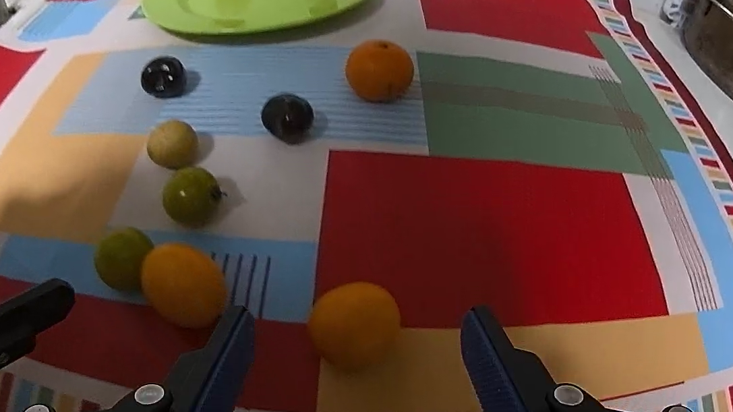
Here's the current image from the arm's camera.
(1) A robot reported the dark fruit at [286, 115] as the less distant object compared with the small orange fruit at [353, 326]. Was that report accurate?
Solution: no
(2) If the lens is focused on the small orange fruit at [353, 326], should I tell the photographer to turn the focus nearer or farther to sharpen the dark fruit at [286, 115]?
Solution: farther
